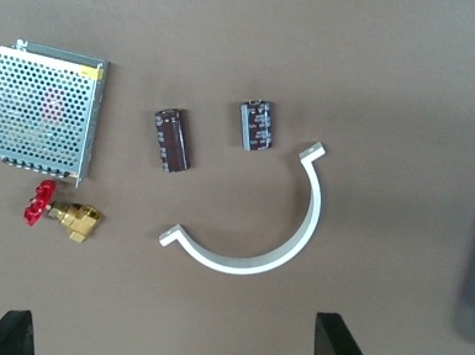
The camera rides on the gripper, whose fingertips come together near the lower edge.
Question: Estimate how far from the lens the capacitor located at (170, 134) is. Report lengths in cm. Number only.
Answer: 48.6

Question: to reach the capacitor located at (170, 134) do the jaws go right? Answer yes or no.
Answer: no

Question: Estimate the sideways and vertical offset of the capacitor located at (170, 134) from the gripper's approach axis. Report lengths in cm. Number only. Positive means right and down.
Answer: (-2.4, -5.7)

